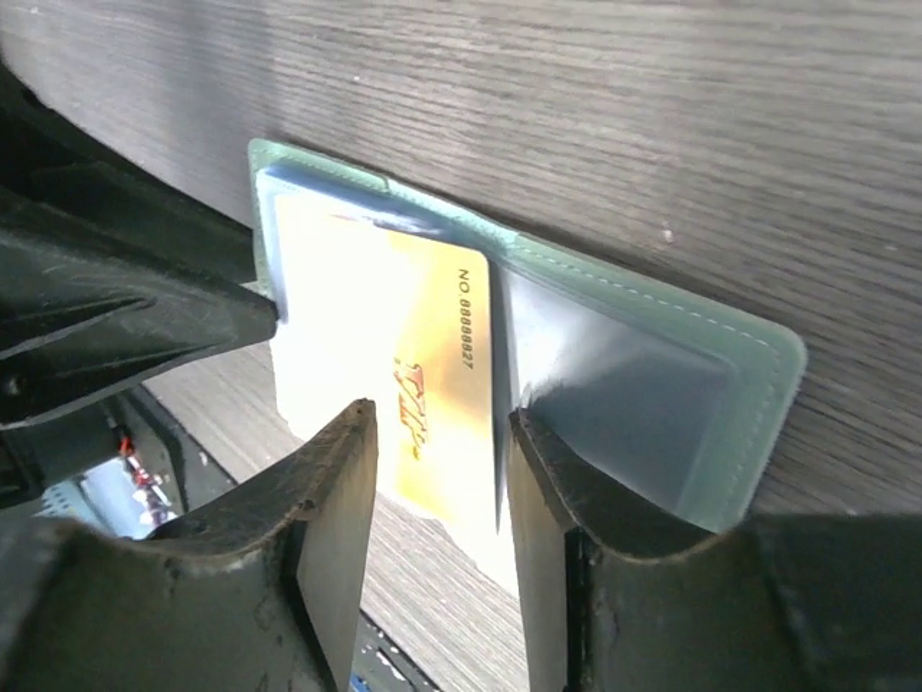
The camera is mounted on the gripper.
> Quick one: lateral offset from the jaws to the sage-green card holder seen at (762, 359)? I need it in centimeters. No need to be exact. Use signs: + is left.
-6
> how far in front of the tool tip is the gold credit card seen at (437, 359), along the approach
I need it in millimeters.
15
